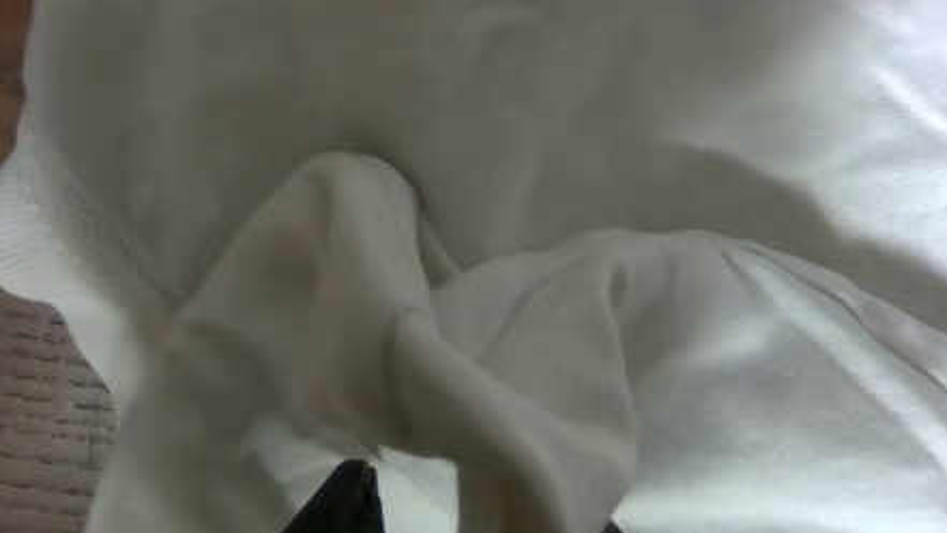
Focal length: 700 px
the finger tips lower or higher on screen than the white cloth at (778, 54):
lower
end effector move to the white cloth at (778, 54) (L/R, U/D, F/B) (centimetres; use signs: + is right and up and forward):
+5.1, +5.2, +3.8
